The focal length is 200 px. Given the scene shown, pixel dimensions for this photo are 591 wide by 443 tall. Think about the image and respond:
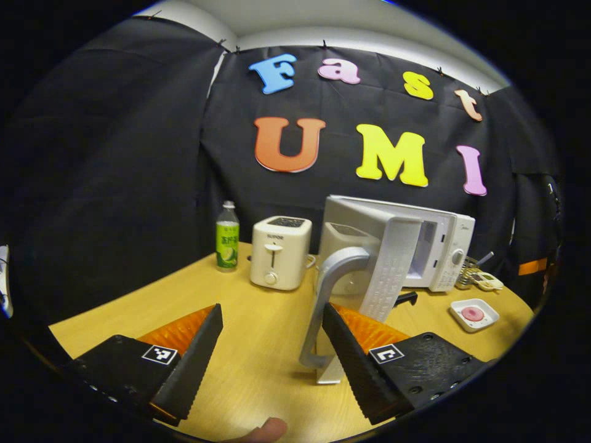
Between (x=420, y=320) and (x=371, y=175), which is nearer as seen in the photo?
(x=420, y=320)

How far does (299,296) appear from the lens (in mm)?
418

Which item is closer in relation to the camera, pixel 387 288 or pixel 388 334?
pixel 388 334

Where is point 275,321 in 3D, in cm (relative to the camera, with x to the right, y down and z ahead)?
(-3.3, 20.8, 31.7)

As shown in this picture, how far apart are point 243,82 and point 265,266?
1.079 m

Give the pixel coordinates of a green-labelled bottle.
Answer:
[228,237]

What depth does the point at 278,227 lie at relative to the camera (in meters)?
0.419

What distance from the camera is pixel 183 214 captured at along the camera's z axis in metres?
0.797

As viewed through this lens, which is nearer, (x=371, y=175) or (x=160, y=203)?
(x=160, y=203)

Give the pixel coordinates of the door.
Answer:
[378, 259]

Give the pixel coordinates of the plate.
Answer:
(473, 314)

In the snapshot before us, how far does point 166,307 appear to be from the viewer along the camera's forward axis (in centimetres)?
28.9

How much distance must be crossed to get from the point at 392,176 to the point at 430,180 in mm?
221

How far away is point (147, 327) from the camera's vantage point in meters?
0.216

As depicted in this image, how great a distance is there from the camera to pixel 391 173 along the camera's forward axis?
32.16 inches

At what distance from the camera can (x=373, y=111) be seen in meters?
0.782

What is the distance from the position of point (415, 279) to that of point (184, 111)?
3.805 feet

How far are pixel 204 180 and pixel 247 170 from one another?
0.226 m

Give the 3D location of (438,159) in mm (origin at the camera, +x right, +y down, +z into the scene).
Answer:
(745, -359, 770)

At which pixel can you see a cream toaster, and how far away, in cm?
(280, 251), 40.8 cm

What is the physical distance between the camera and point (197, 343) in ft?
0.244
